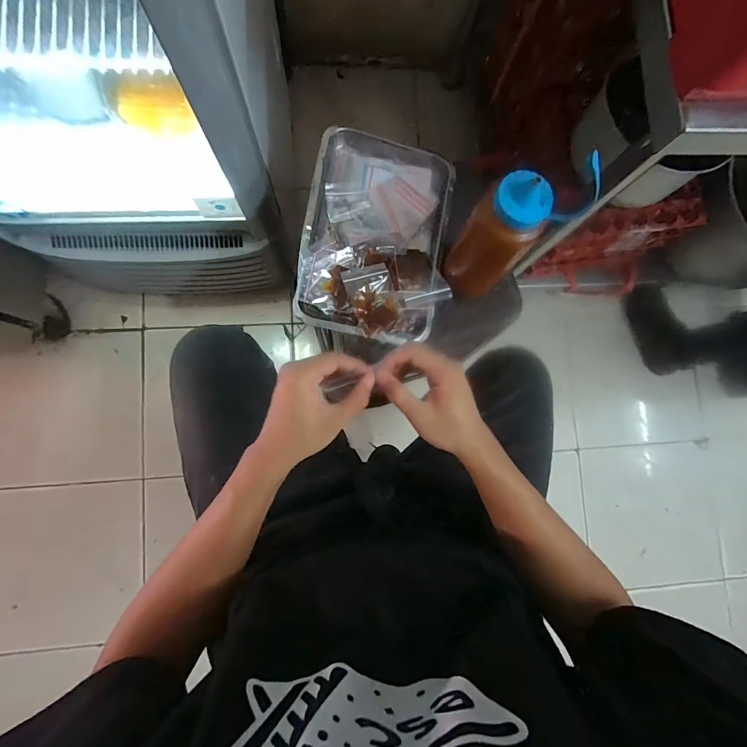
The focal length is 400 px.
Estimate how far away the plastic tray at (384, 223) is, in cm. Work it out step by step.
Opposite edges: (396, 142), (358, 336)
True span ≈ 29.5 cm
Span in pixels = sqrt((396 - 358)^2 + (336 - 142)^2) = 198 px
Distance from the camera = focal length * true span / span in pixels = 400 * 29.5 / 198 = 59.6 cm
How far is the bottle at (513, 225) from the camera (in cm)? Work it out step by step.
Opposite edges: (444, 276), (597, 151)
True span ≈ 24.0 cm
Span in pixels = sqrt((597 - 444)^2 + (276 - 151)^2) = 198 px
Distance from the camera = focal length * true span / span in pixels = 400 * 24.0 / 198 = 48.5 cm
